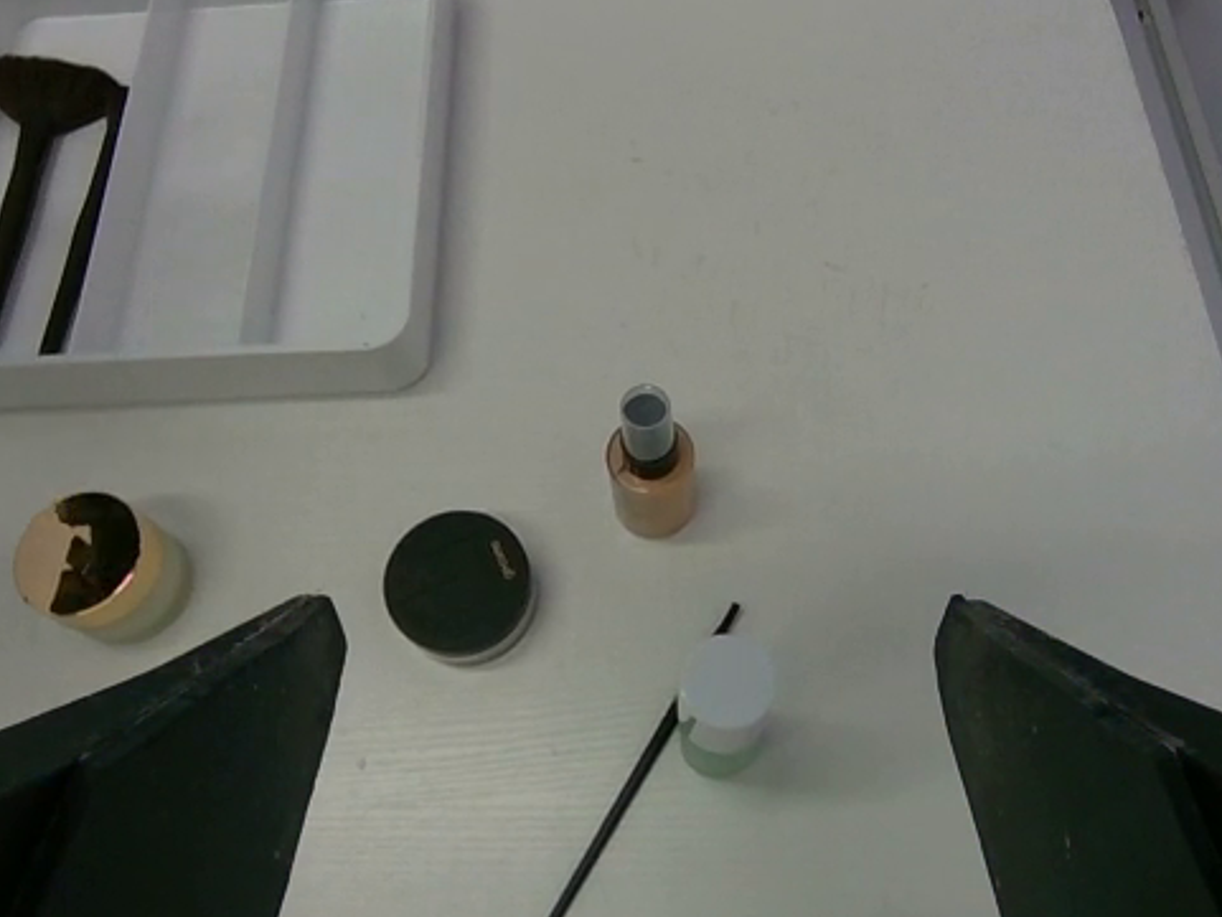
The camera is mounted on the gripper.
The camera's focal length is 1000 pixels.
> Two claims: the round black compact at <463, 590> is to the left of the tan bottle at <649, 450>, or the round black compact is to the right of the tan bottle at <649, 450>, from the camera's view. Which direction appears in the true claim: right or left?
left
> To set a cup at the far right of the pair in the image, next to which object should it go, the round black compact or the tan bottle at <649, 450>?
the tan bottle
